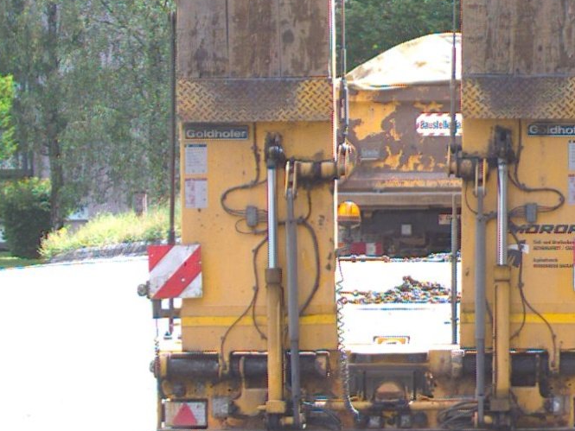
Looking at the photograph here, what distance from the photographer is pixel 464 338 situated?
16.0m

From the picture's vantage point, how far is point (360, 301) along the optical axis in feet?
61.7

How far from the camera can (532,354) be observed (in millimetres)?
15375

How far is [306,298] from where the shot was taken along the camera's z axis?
15.5m

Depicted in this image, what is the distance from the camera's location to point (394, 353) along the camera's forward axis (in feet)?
51.7

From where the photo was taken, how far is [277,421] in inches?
615
